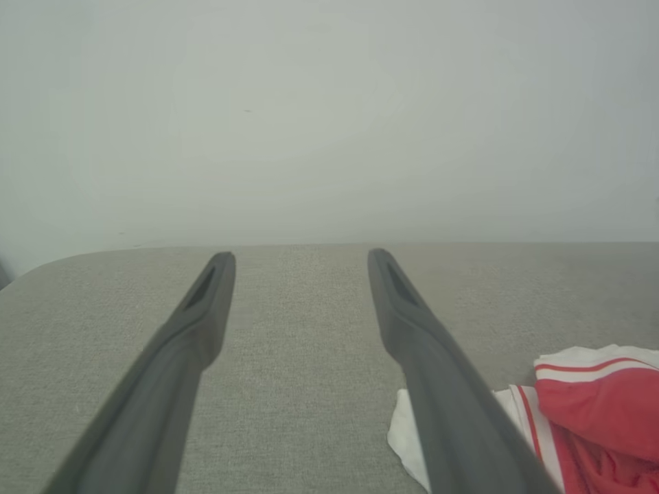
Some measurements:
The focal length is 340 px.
the surface at (216, 265) depth:
0.09 metres
distance the garment at (627, 418) to the surface at (319, 49):
0.56 metres
the surface at (347, 416) → the surface at (364, 127) length:
0.47 metres
